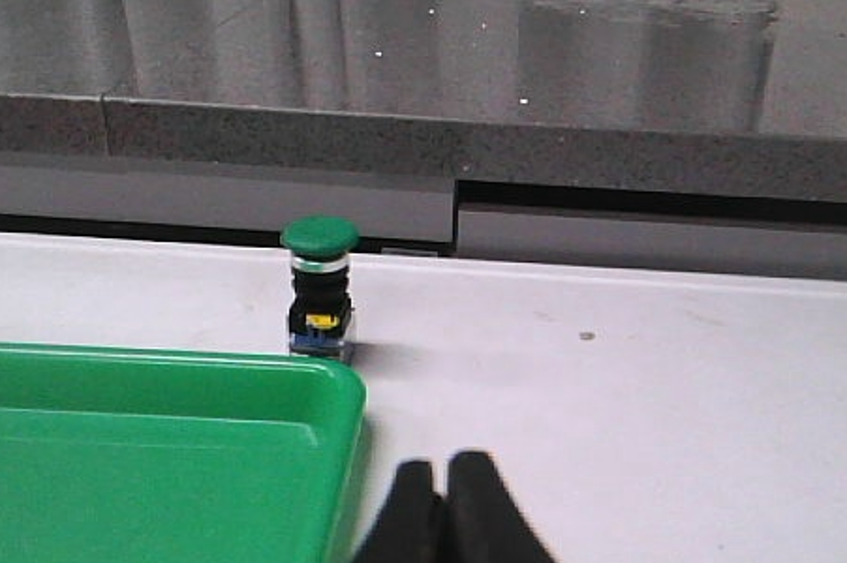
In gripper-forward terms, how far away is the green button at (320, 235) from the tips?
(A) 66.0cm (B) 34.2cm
B
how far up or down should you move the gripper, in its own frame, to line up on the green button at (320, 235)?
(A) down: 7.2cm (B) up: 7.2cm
A
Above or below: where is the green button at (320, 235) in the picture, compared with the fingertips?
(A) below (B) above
B
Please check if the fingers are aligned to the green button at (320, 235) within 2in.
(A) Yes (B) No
B
